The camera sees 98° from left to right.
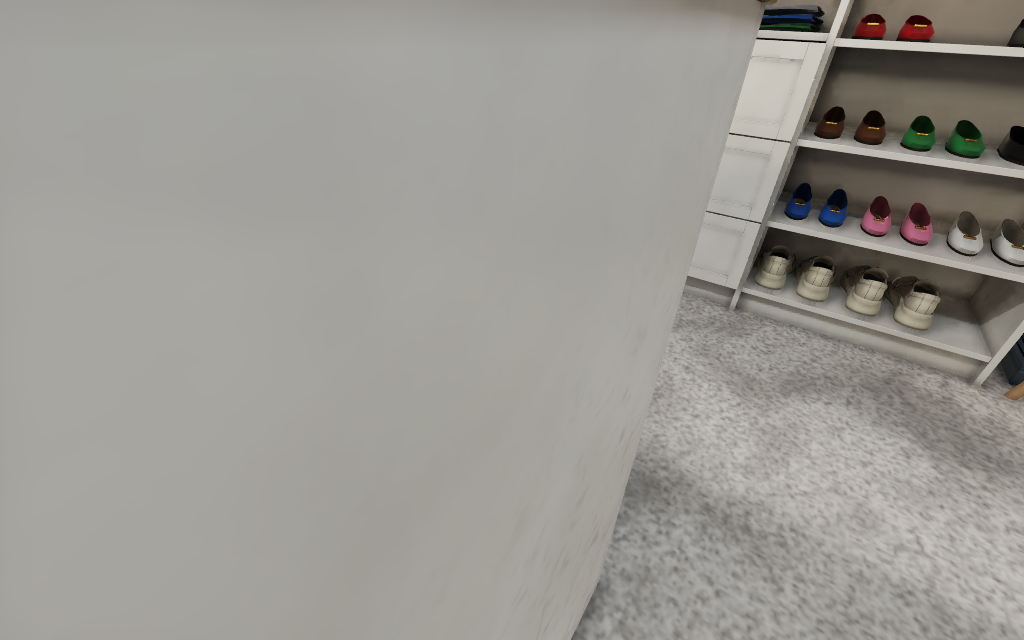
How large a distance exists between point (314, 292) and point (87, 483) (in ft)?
0.130

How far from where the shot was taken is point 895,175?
1.501m

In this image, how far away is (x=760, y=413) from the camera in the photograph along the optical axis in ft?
3.870

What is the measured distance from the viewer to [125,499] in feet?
0.211

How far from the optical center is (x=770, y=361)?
53.90 inches

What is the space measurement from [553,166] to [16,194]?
11.8 centimetres

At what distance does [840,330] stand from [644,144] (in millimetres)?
1628

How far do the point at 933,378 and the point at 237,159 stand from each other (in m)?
1.821

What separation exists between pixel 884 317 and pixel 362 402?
179.9 centimetres

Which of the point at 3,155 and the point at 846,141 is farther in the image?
the point at 846,141

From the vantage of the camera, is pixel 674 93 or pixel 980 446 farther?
pixel 980 446

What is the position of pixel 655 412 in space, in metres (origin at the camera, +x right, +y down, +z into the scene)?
(0.373, 0.240, 1.166)

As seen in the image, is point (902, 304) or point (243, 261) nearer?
point (243, 261)

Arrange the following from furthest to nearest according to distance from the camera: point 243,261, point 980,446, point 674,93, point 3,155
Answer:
1. point 980,446
2. point 674,93
3. point 243,261
4. point 3,155

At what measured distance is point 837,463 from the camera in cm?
105.2

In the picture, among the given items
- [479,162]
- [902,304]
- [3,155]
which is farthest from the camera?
[902,304]

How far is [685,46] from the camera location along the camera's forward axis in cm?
20.9

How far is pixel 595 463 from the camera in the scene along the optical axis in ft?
1.234

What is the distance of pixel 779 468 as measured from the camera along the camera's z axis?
1032 millimetres

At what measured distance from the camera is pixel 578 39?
0.126m

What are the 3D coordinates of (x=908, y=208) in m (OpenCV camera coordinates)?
(1.342, -0.377, 1.520)

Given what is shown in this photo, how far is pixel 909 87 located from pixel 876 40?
1.410 feet

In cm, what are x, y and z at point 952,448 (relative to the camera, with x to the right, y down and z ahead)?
(108.5, 31.6, 110.6)
